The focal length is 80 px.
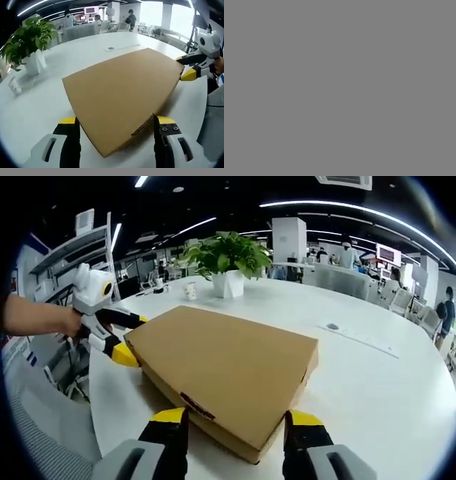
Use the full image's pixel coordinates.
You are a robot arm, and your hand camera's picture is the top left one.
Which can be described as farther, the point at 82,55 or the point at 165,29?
the point at 165,29

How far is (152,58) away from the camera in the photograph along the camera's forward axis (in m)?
0.20

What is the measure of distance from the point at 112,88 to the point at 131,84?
1.31 inches

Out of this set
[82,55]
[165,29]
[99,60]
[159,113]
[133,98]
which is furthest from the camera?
[165,29]

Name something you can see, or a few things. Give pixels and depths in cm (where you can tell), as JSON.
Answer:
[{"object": "potted plant", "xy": [29, 44]}, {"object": "small white cup", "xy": [14, 85]}, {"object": "round white table", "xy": [33, 108]}, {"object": "closed brown cardboard shoe box", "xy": [120, 92], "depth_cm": 12.5}]

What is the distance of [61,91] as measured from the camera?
9.75 inches

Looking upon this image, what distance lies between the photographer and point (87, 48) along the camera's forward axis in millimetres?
523

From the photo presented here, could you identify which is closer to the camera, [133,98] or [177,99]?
[133,98]

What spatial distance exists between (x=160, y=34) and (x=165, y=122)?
4.76 m

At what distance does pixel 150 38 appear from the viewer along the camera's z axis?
0.84 meters

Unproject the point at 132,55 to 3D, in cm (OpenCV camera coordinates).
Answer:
(5.4, -7.7, 21.3)

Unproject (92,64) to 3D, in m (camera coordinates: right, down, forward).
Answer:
(-0.089, -0.085, 0.361)

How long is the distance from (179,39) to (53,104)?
2.54 metres

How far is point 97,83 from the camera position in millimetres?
138

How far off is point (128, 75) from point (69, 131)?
12.9cm

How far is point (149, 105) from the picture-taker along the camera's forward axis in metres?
0.11

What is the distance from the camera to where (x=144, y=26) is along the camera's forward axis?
354.5cm

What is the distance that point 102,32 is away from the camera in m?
2.35
